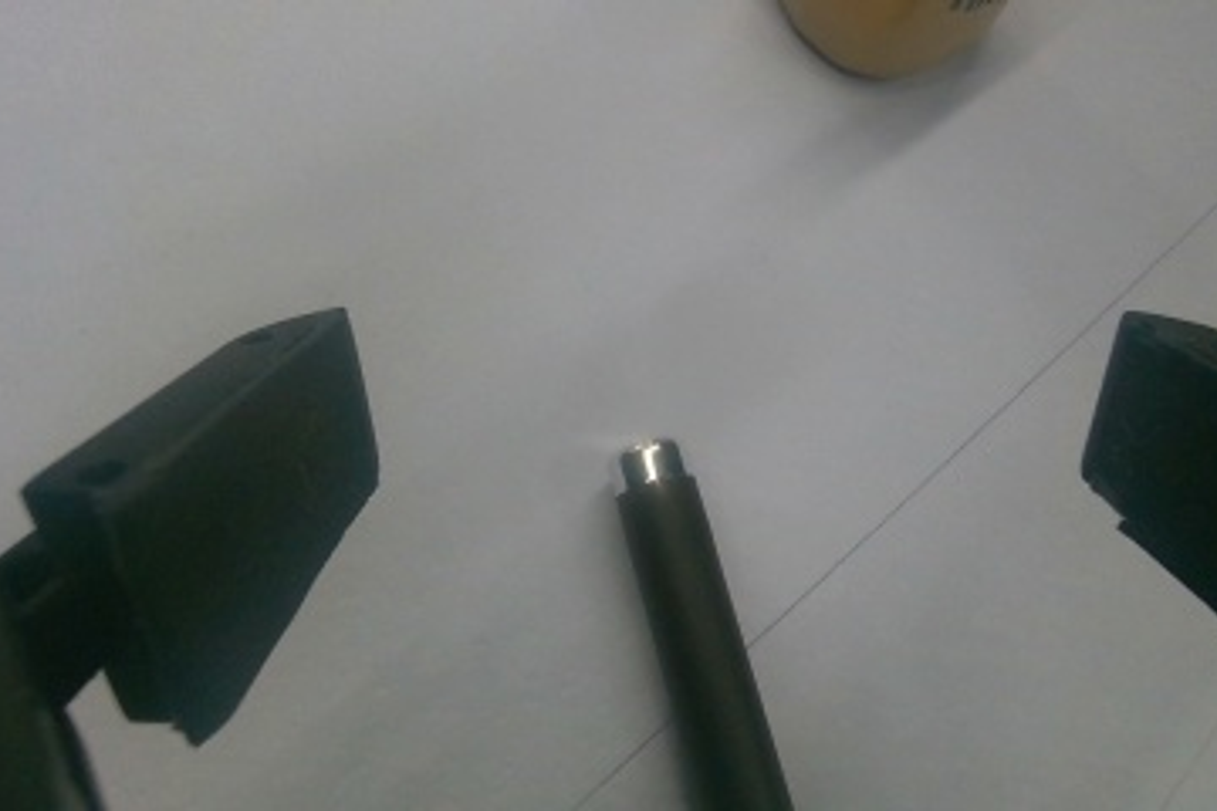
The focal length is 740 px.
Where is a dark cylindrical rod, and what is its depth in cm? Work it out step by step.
Position in the image: (694, 636)
Edge pixels: (657, 643), (735, 621)
Apparent size = √((735 - 657)² + (643 - 621)²) = 81 px
True size ≈ 1.8 cm
Distance from the camera = focal length · true size / apparent size = 740 · 1.8 / 81 = 16.4 cm
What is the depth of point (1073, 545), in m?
0.195
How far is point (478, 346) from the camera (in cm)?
18.7
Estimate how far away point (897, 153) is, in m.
0.234
